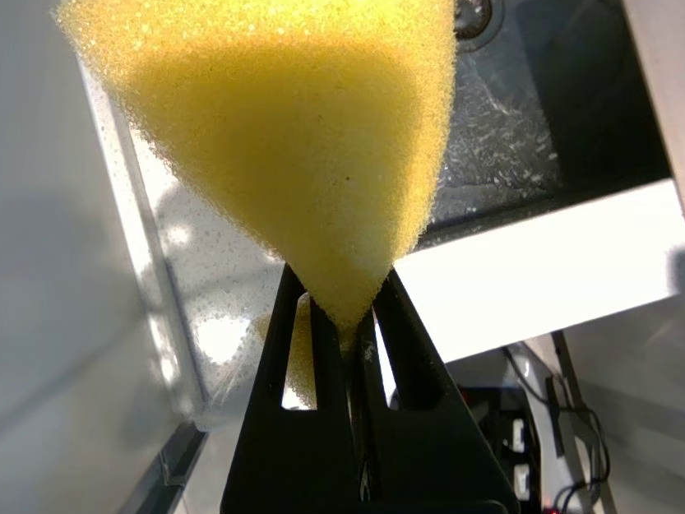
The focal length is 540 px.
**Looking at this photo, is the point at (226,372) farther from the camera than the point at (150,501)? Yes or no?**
Yes.

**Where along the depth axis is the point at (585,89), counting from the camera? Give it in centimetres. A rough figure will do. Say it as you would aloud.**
Seventy-three centimetres.

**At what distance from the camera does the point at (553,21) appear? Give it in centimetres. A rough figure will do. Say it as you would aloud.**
Seventy-four centimetres.

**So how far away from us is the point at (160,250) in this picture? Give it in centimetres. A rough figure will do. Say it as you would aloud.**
Forty-five centimetres.

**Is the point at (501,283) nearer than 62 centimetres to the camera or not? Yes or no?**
Yes.

